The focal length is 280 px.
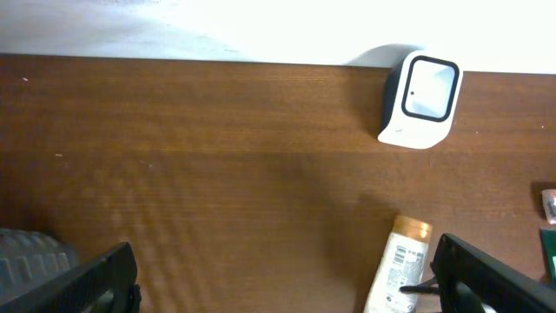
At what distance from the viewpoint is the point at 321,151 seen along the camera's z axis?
43.7 centimetres

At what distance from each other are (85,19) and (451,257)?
0.46 metres

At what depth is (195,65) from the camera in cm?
44.7

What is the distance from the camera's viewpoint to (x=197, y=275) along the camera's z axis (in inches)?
14.95

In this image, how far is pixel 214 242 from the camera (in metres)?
0.39

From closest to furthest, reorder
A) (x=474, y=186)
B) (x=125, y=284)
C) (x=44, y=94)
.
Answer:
(x=125, y=284)
(x=44, y=94)
(x=474, y=186)

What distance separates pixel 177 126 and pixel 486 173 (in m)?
0.50

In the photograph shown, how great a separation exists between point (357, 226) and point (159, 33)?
1.296 feet

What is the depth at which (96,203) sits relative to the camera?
385mm

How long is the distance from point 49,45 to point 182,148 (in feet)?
0.80

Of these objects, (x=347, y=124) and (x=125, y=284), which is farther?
(x=347, y=124)

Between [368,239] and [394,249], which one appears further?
[368,239]

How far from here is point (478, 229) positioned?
438 millimetres

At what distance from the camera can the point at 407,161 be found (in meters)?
0.45

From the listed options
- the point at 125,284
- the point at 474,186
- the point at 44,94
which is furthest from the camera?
the point at 474,186

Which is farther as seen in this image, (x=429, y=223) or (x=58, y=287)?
(x=429, y=223)

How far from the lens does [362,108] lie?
461 millimetres

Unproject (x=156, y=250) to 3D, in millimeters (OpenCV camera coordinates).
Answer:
(-165, 127, 381)

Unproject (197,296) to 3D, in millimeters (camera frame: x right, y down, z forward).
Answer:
(-108, 185, 374)

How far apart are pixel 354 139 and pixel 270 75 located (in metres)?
0.17

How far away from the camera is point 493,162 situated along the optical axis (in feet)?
1.53

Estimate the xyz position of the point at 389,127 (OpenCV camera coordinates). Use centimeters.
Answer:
(16.1, -4.3, 40.9)

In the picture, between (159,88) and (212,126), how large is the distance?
0.10 m
